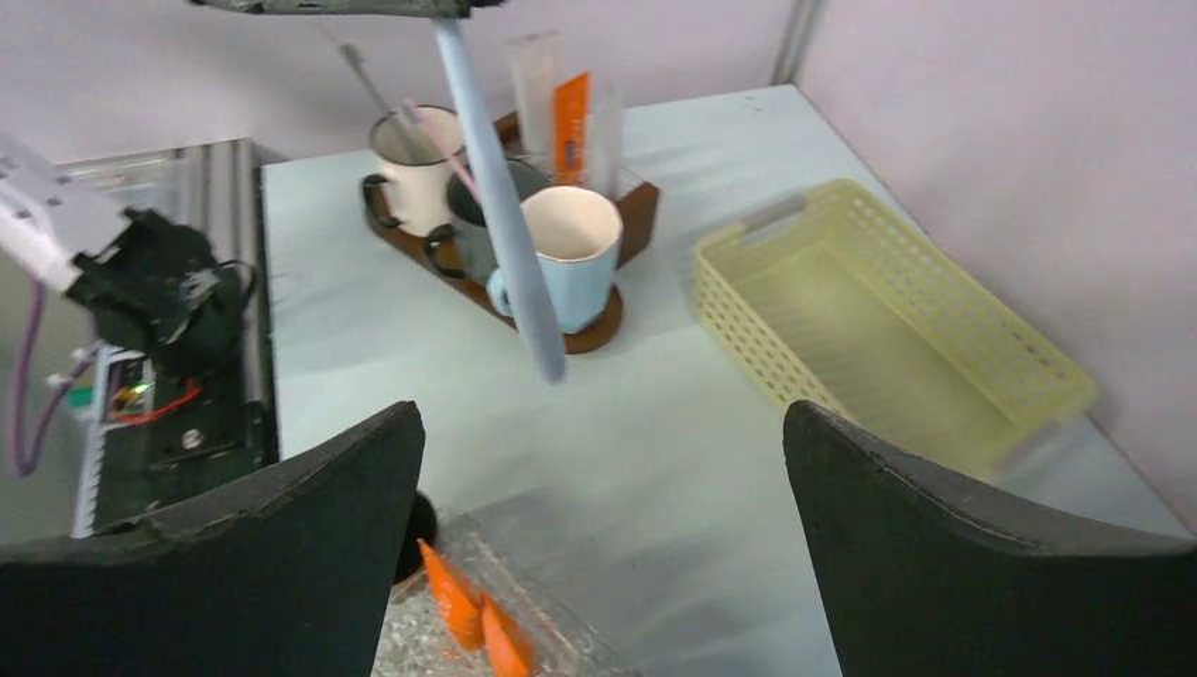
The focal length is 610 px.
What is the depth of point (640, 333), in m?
0.59
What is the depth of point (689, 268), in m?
0.64
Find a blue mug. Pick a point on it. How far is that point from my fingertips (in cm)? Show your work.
Where the fingertips would meet: at (601, 410), depth ≈ 14.9 cm
Blue mug: at (575, 222), depth ≈ 49.3 cm
Ahead = object depth - fingertip depth = 49.3 - 14.9 = 34.4 cm
Right of the fingertips ≈ -2.2 cm
Down from the fingertips ≈ -11.3 cm
Distance = √(ahead² + right² + down²) = √(34.4² + (-2.2)² + (-11.3)²) = 36.3 cm
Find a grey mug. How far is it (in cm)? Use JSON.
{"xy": [467, 233], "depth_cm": 50.7}
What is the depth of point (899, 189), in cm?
74.5
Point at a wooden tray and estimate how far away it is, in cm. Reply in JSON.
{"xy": [583, 342], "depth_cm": 54.8}
